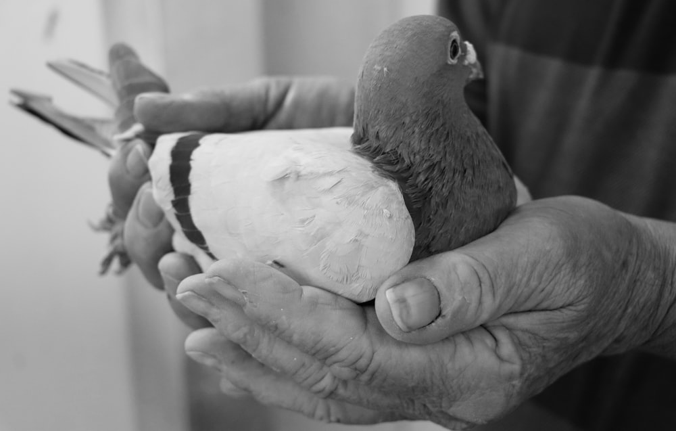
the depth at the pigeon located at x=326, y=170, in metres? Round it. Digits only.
0.51
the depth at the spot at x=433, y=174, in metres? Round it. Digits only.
0.53
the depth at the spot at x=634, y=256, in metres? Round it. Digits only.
0.55
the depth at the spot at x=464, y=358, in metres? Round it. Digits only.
0.52
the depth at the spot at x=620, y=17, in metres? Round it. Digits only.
0.66
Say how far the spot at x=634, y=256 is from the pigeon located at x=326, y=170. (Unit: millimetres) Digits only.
185
